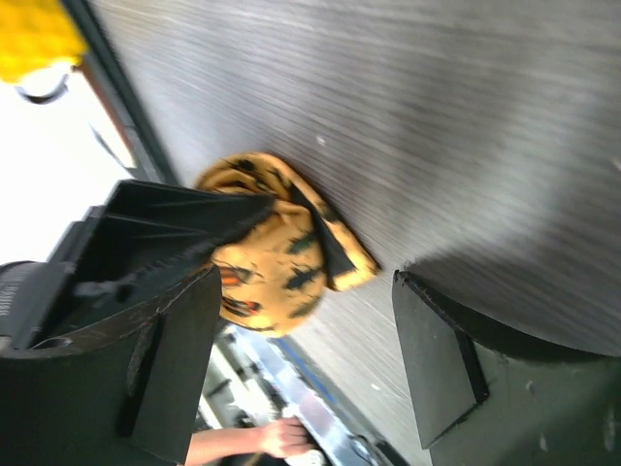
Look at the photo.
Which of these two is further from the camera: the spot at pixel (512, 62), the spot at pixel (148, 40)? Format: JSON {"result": "spot at pixel (148, 40)"}
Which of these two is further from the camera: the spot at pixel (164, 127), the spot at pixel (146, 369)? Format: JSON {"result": "spot at pixel (164, 127)"}
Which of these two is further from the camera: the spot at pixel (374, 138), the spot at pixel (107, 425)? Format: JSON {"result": "spot at pixel (374, 138)"}
